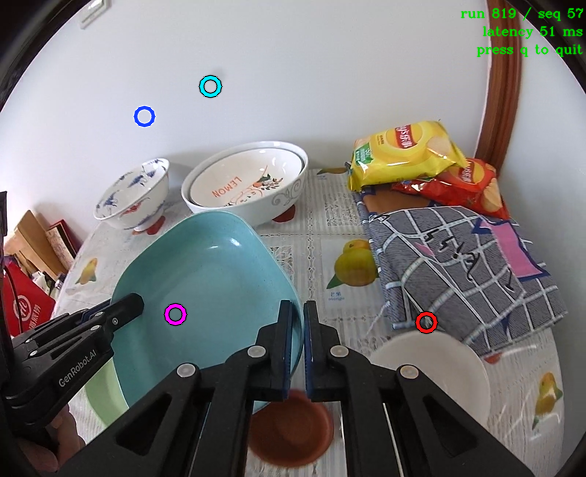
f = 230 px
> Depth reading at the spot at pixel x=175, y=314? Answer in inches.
5.8 inches
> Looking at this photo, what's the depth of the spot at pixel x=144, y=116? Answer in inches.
12.7 inches
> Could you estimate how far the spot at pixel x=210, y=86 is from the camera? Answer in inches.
12.0 inches
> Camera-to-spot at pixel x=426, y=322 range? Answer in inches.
6.6 inches
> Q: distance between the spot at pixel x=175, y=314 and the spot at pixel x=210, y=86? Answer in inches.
15.1 inches
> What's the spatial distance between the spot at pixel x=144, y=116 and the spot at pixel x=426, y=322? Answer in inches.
22.2 inches
